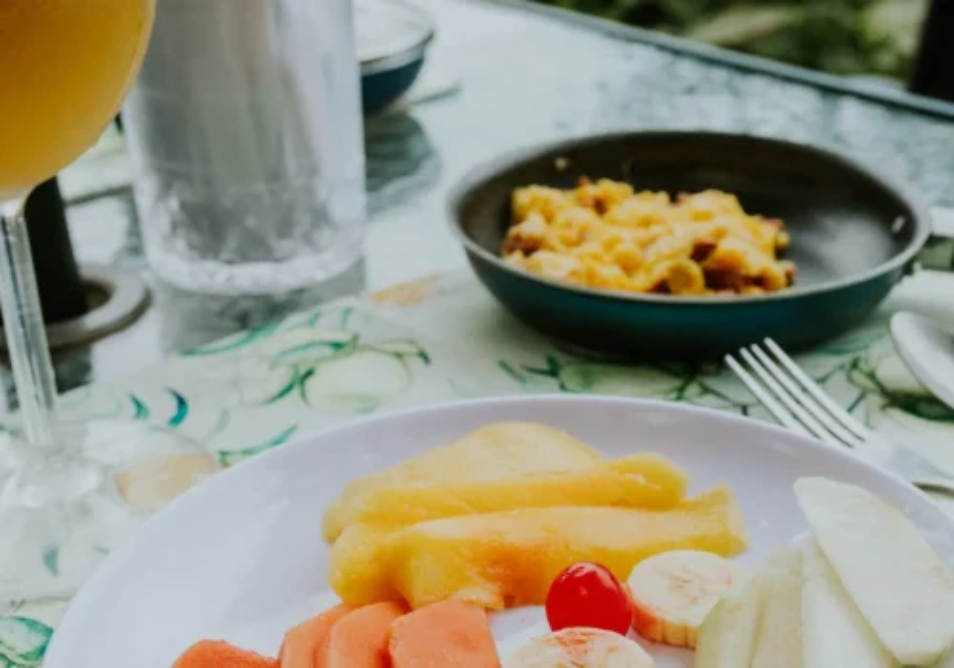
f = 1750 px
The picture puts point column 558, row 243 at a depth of 670 mm.
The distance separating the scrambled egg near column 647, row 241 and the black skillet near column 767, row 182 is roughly 85 mm.
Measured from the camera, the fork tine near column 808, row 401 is 574 mm away.
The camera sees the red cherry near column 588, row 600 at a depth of 458 mm.
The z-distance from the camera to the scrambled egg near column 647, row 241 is 666 mm.
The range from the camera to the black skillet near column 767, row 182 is 725 mm.
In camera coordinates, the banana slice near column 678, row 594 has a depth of 468 mm.
